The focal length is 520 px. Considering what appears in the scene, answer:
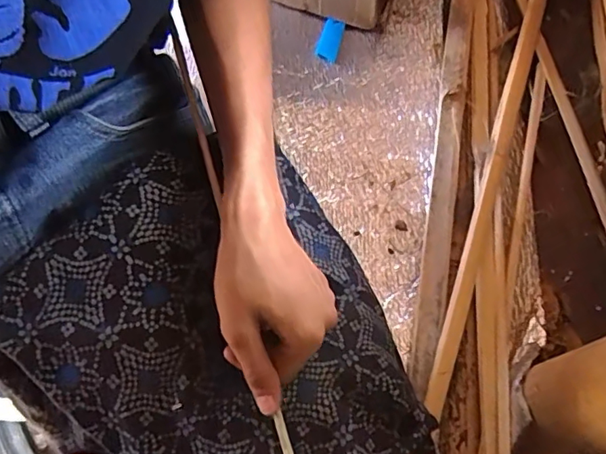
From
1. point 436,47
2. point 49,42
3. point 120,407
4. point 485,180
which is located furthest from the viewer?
point 436,47

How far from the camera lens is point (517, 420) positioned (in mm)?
435

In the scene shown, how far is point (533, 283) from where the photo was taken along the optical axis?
535 millimetres

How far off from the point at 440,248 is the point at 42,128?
0.362 m

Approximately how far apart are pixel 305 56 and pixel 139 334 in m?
0.393

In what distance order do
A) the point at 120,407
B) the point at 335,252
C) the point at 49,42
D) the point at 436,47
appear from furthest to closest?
the point at 436,47 → the point at 335,252 → the point at 120,407 → the point at 49,42

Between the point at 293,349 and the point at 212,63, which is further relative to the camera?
the point at 212,63

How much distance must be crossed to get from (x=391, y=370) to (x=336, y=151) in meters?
0.268

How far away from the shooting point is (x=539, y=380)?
41.4 cm

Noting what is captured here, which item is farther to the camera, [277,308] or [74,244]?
[74,244]

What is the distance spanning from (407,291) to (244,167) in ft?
0.836

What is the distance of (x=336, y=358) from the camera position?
381 millimetres

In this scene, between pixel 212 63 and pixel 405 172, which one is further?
pixel 405 172

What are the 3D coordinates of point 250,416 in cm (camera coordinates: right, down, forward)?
(-3.7, 13.3, 36.2)

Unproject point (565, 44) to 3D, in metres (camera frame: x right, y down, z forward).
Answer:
(0.337, -0.234, 0.666)

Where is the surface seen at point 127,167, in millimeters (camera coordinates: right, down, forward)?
(-131, -45, 396)

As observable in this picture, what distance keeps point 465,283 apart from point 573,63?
351 millimetres

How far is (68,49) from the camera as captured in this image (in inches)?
12.02

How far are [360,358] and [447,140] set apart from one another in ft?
0.920

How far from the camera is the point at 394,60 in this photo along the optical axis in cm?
62.0

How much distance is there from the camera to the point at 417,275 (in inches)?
20.70

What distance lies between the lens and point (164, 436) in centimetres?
36.4

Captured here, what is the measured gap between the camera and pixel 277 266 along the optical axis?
12.99 inches
